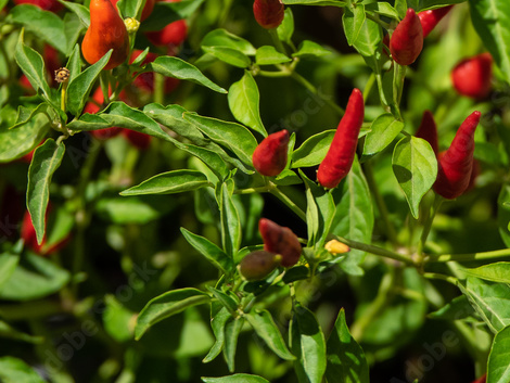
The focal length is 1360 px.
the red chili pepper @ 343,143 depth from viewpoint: 0.40 m
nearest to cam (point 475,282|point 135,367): point 475,282
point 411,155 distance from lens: 0.42 m
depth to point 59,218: 0.50 m
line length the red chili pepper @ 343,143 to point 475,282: 0.06 m
